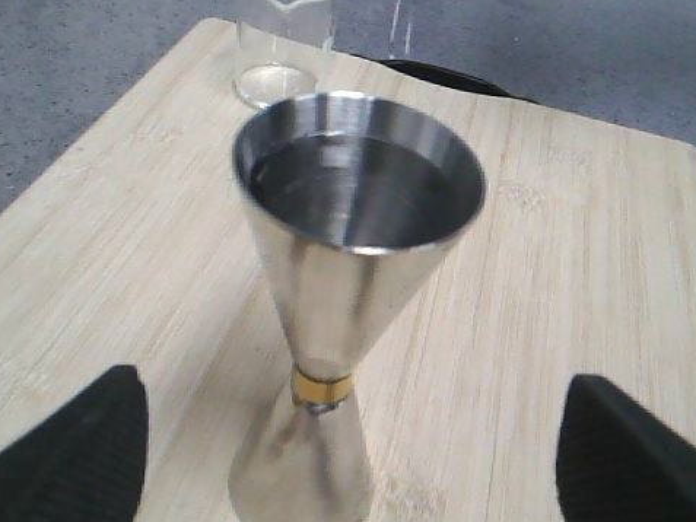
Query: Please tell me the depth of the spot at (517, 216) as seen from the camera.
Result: 12.3 inches
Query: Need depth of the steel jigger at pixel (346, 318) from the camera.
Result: 5.4 inches
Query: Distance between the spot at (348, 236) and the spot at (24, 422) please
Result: 5.0 inches
